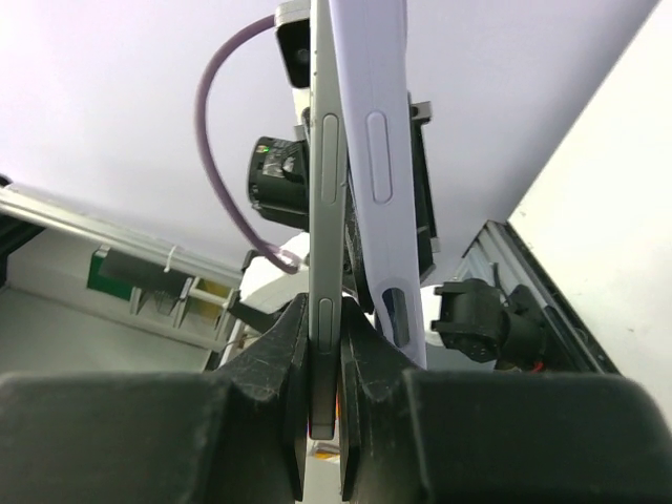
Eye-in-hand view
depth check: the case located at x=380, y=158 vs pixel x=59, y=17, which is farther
pixel x=59, y=17

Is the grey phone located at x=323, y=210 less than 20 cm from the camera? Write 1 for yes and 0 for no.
1

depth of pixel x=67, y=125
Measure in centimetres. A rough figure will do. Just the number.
68

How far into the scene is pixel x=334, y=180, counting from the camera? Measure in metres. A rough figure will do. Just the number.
0.09

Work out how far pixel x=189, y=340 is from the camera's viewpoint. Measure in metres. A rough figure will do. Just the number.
3.11

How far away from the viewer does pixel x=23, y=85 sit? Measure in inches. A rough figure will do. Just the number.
26

